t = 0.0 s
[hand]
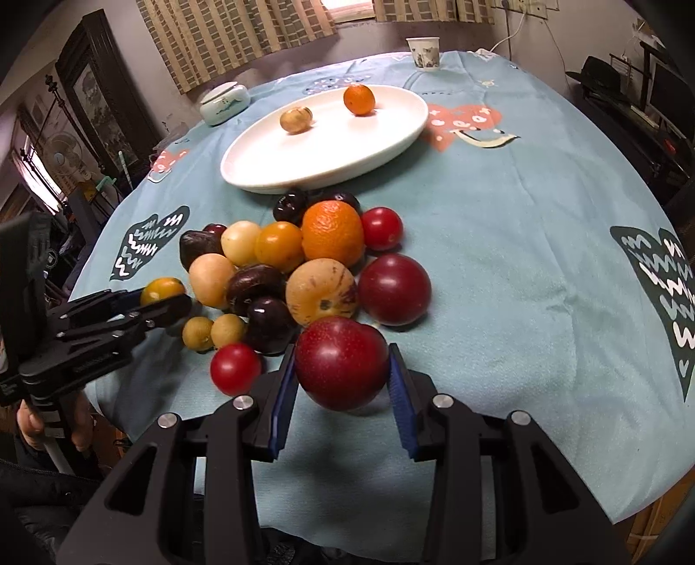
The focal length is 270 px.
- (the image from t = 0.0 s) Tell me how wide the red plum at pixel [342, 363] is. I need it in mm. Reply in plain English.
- roughly 37 millimetres
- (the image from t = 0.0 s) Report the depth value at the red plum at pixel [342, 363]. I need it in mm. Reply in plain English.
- About 94 millimetres from the camera.
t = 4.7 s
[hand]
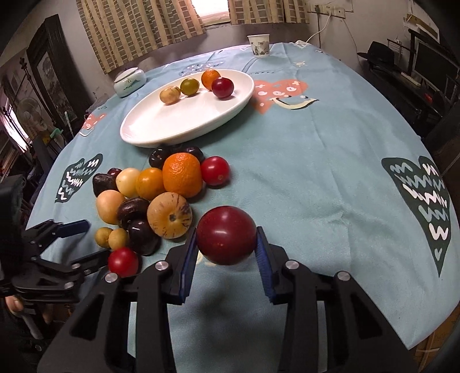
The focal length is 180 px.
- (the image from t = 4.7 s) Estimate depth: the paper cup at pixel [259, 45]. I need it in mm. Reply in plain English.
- Looks like 414 millimetres.
